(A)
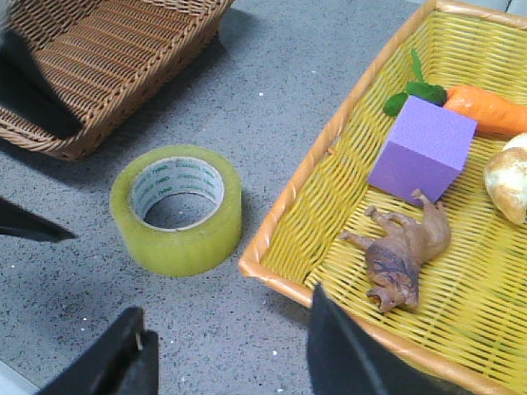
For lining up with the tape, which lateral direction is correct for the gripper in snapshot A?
left

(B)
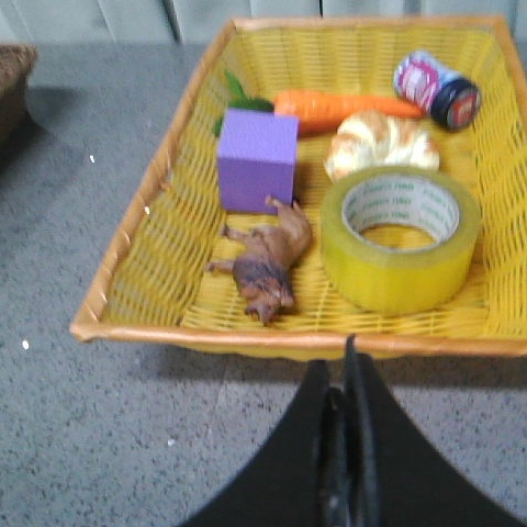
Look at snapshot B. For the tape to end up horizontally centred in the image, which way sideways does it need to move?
left

